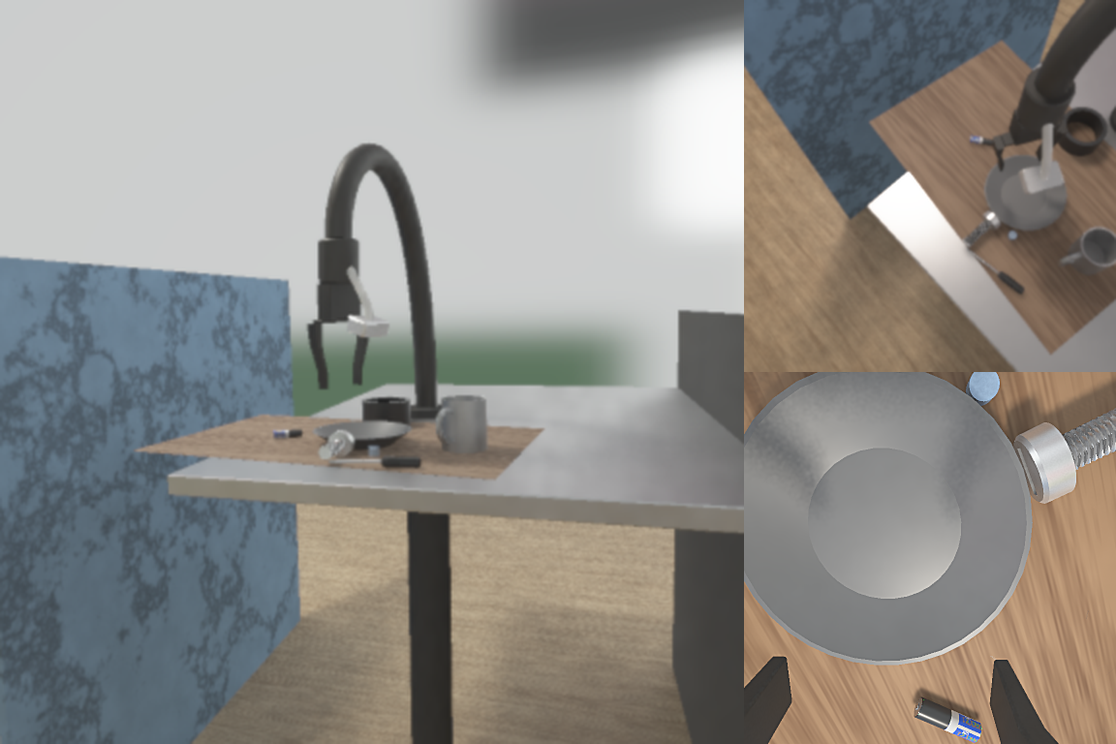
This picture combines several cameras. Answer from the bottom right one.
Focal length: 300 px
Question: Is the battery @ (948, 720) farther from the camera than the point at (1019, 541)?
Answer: yes

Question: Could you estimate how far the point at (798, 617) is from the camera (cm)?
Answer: It's roughly 17.9 centimeters from the lens.

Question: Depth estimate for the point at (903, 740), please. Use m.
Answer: About 0.235 meters from the camera.

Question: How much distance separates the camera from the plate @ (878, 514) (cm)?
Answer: Its depth is about 17.7 centimeters.

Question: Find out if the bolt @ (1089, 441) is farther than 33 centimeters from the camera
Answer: no

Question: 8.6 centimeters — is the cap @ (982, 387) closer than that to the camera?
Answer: no

